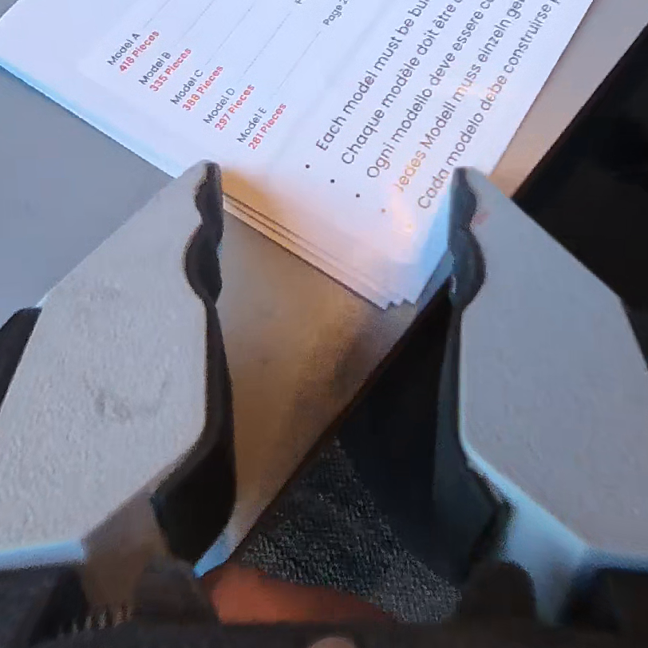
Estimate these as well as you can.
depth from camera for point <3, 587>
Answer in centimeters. 6.5cm
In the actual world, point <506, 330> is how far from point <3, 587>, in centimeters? 6.4cm
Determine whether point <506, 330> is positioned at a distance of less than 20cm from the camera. yes
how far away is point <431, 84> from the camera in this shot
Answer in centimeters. 15.5cm
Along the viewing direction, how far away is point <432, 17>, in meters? 0.159m
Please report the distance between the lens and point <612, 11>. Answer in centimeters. 15.7cm
